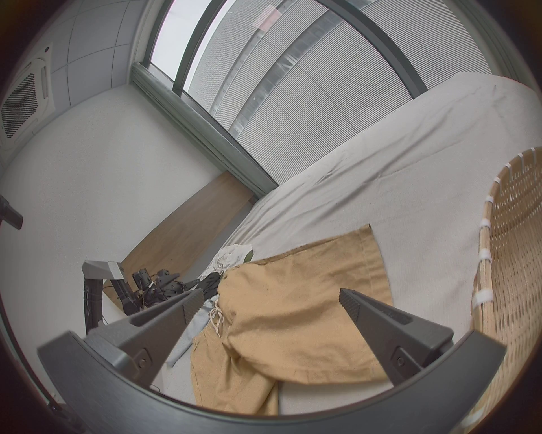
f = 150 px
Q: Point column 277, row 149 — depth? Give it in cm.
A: 123.0cm
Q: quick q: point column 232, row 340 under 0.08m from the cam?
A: No
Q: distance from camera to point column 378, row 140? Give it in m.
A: 0.452m
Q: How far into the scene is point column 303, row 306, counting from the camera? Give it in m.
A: 0.197m
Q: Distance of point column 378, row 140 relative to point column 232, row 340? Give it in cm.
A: 74.0cm
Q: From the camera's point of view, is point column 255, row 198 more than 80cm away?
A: Yes
